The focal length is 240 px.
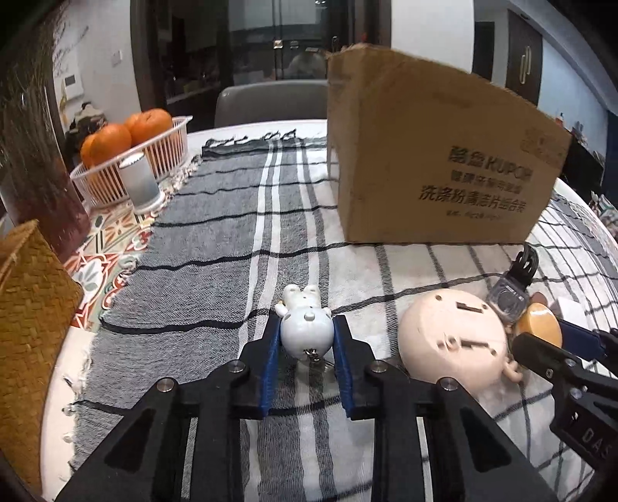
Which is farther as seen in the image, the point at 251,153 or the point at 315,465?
the point at 251,153

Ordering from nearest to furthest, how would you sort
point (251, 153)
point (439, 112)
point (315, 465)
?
point (315, 465) → point (439, 112) → point (251, 153)

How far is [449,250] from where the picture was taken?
190mm

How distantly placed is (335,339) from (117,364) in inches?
5.94

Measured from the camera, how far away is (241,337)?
0.139 meters

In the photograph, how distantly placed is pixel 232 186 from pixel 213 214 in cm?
6.3

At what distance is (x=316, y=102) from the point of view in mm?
530

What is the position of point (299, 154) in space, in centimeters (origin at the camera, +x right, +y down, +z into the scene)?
(-1.1, -16.9, 34.5)

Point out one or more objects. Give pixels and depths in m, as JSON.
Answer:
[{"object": "figurine", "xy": [306, 326], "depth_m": 0.101}]

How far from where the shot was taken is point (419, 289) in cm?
16.2

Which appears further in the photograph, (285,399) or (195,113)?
(195,113)

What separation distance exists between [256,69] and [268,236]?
9.907 ft

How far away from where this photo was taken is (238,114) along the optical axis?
0.534 metres

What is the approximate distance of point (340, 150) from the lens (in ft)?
0.597

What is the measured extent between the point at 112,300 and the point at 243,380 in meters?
0.155

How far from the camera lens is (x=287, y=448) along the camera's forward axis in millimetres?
94

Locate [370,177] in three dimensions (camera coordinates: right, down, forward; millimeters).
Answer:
(43, -57, 147)

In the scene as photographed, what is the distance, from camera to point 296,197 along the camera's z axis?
9.83 inches
